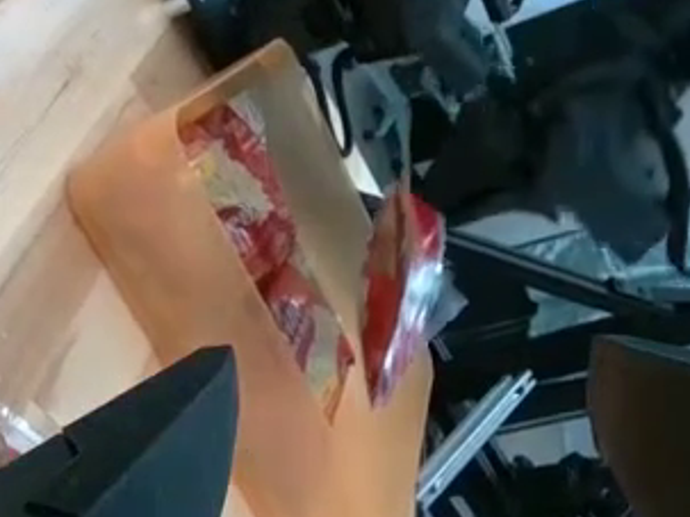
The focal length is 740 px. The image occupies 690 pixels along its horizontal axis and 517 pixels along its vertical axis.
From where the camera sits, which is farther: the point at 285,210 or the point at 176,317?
the point at 285,210

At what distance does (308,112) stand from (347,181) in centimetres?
5.6

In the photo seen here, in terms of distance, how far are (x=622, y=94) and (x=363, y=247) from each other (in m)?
0.242

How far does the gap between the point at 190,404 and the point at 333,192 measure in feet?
1.413

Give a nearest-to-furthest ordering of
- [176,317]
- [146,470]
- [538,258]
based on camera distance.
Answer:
1. [146,470]
2. [176,317]
3. [538,258]

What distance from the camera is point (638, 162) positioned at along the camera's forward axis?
0.338 metres

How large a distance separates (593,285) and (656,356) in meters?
0.566

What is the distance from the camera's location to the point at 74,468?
69 mm

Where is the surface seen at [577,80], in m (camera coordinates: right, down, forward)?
(0.108, -0.083, 0.342)

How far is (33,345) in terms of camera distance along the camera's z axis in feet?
0.974

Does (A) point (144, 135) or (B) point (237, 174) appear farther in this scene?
(B) point (237, 174)

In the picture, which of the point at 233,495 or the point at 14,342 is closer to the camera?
the point at 14,342

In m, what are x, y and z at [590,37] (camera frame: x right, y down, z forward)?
(0.116, -0.105, 0.346)

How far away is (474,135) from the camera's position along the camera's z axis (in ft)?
1.231

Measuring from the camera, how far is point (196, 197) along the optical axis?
1.056 feet

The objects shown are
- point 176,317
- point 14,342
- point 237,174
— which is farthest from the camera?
point 237,174

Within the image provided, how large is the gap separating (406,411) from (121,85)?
0.853ft

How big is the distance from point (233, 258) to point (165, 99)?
6.24 inches

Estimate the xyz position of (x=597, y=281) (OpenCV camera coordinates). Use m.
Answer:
(0.217, 0.019, 0.634)

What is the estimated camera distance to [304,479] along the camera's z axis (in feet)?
1.291

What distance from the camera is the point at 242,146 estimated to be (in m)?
0.459

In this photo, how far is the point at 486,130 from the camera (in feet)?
1.220

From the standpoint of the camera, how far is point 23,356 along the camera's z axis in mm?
290
